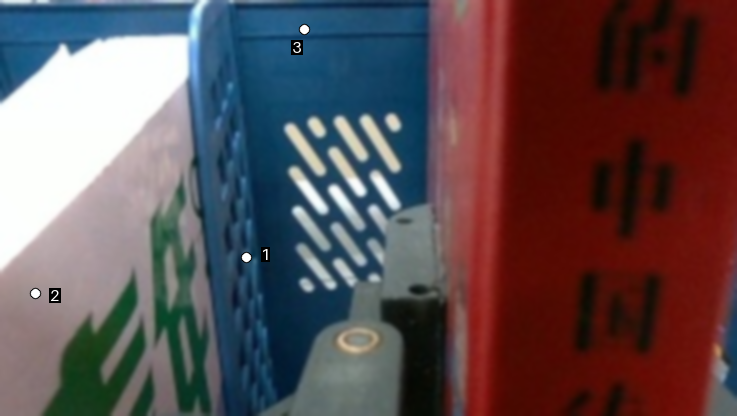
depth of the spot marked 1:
210 millimetres
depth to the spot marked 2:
67 millimetres
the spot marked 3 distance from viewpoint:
219 millimetres
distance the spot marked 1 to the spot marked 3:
89 millimetres
